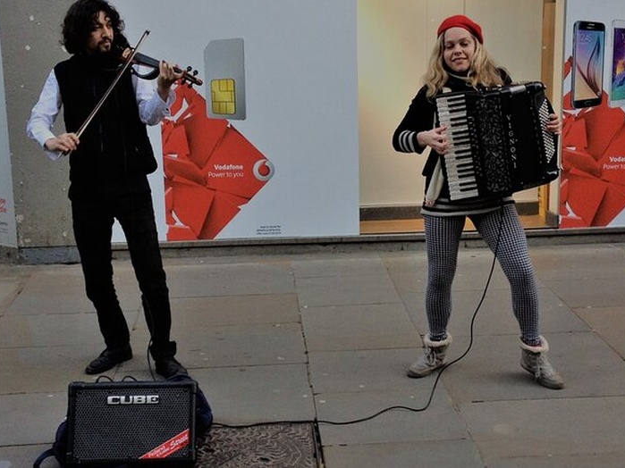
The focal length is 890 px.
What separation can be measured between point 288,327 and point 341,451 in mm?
1724

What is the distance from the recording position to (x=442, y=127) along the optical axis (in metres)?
4.10

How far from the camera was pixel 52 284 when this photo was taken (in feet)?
21.2

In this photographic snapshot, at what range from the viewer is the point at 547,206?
7539 mm

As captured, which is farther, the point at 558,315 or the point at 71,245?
the point at 71,245

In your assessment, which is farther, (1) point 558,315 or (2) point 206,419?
(1) point 558,315

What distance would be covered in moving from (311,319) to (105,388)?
2151mm

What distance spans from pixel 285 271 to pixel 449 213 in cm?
262

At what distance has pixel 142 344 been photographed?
17.0 feet

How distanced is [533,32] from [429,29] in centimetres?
88

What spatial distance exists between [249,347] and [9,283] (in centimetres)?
236

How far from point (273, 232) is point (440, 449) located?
11.6ft

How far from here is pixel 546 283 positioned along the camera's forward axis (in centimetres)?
624

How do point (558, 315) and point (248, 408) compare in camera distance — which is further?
point (558, 315)

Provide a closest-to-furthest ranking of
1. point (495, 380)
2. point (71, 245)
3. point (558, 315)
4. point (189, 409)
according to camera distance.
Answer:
point (189, 409)
point (495, 380)
point (558, 315)
point (71, 245)

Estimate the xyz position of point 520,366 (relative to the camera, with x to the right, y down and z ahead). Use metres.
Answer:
(1.08, 0.69, 4.67)

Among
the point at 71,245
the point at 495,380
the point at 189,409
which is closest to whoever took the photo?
the point at 189,409

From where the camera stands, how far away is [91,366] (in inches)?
186

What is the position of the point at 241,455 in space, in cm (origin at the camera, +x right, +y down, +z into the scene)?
(-30, 95, 378)

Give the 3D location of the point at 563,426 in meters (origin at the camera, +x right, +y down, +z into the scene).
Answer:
(1.11, 0.85, 3.98)

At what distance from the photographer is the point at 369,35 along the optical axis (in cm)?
772

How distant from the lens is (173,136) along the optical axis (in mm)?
6851

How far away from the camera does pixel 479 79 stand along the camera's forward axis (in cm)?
419
